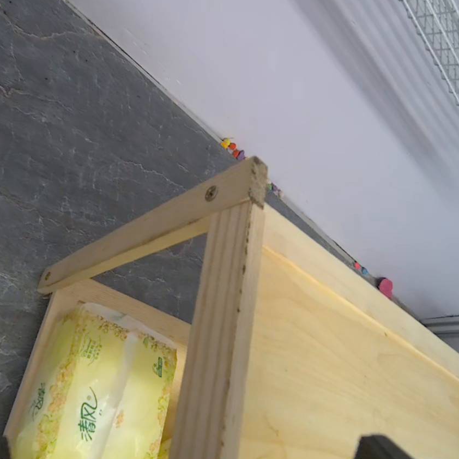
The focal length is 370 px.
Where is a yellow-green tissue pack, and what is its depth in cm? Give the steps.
Position in the image: (85, 448)
Edge pixels: (26, 411), (160, 437)
Apparent span = √((160 − 26)² + (437 − 411)²) = 136 px
Physical span ≈ 9.7 cm
Depth = focal length × physical span / apparent span = 370 × 9.7 / 136 = 26.4 cm
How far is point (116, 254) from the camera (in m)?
0.213
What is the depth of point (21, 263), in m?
0.301
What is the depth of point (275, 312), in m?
0.154
